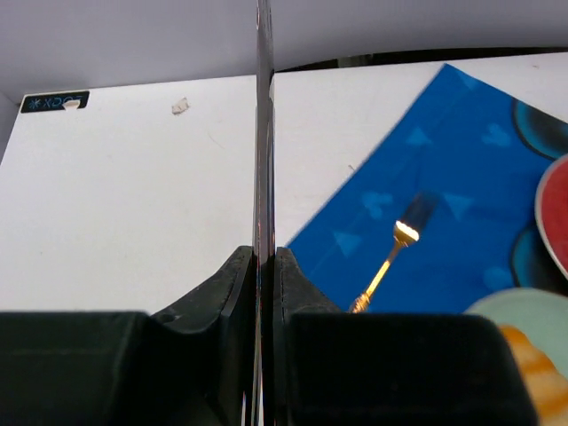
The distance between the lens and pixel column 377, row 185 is 43.0 centimeters.
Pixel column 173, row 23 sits 46.7 centimeters from the camera.
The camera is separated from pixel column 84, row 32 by 47.1 centimeters.
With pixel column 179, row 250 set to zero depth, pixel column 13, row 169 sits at 7.5 centimeters.
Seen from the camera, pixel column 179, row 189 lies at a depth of 46.1 centimeters.
